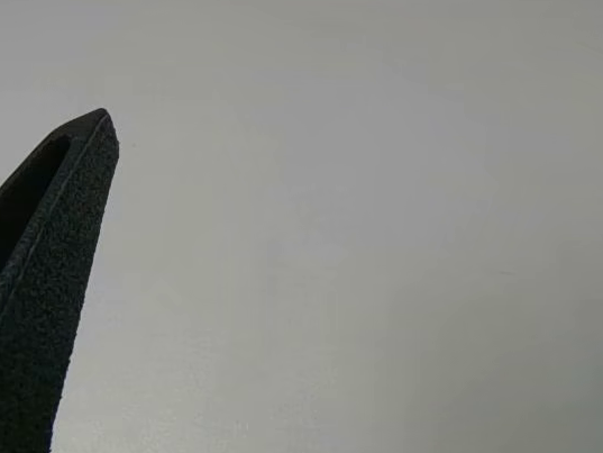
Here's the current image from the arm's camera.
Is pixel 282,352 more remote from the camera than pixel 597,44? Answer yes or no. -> No.
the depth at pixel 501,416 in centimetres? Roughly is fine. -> 23 centimeters.
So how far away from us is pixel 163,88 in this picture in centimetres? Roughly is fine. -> 34 centimeters.
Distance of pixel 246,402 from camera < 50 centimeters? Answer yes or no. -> Yes.
